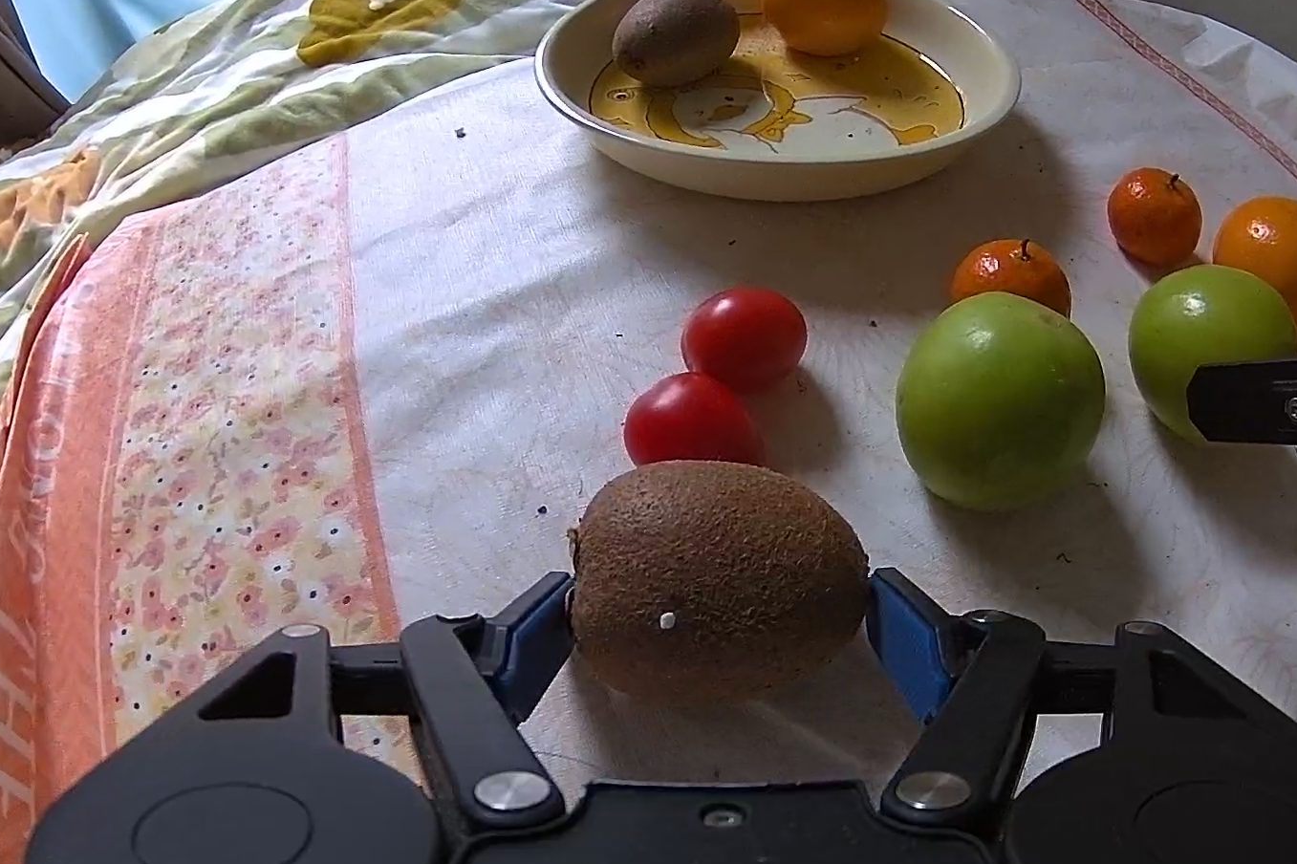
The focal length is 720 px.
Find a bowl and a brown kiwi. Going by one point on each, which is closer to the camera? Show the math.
Bowl: at (779, 125), depth: about 26.4 cm
Brown kiwi: at (721, 582), depth: about 12.1 cm
Compare the depths: 12.1 < 26.4
Closer to the camera: brown kiwi
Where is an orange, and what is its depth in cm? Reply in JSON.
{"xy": [827, 5], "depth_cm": 26.9}
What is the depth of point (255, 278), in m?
0.236
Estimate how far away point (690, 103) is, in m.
0.275
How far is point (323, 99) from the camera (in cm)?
62.7
